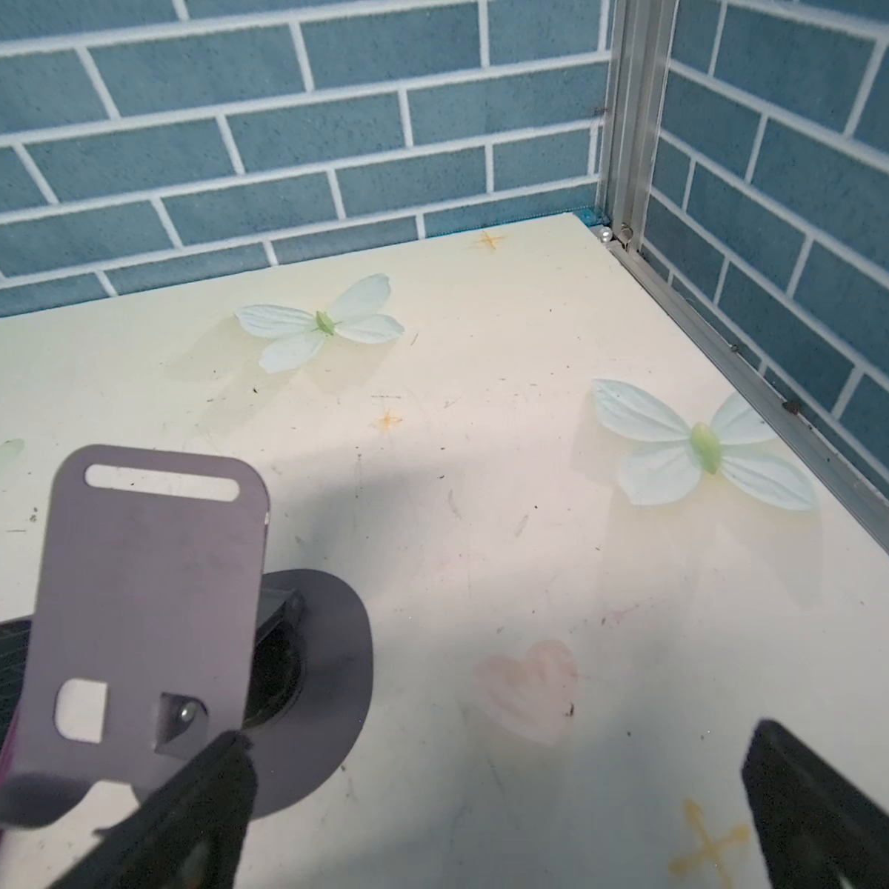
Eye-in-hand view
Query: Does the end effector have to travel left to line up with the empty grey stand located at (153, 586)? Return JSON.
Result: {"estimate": true}
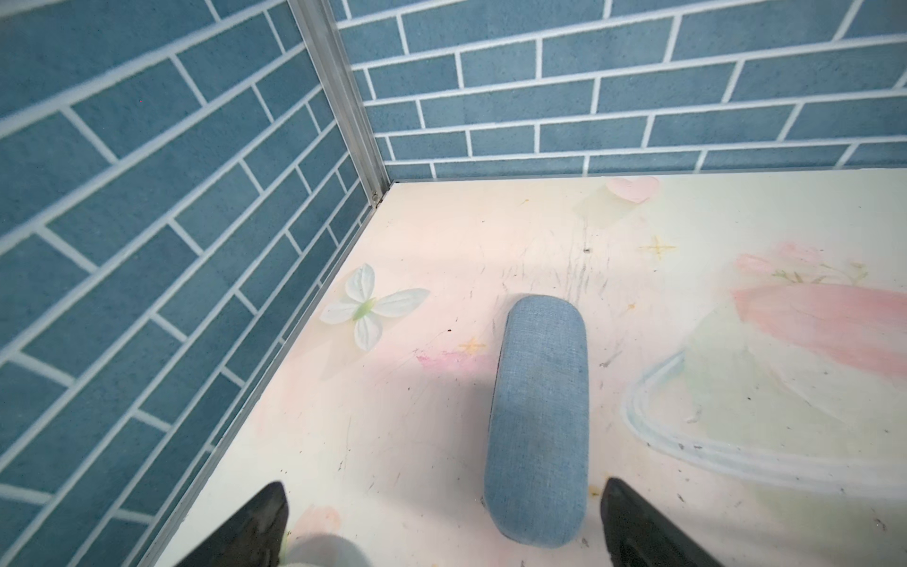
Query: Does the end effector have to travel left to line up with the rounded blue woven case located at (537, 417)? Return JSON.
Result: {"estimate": false}
